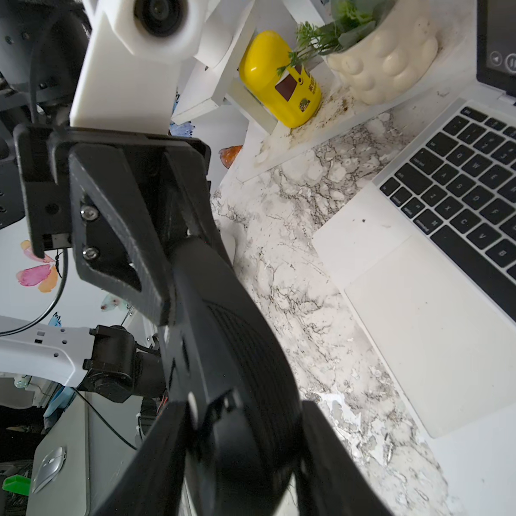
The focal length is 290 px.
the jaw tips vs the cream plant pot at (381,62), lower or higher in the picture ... lower
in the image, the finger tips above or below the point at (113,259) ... below
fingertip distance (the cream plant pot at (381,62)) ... 35 centimeters
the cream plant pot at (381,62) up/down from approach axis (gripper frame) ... up 12 centimeters
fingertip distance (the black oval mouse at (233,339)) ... 3 centimeters
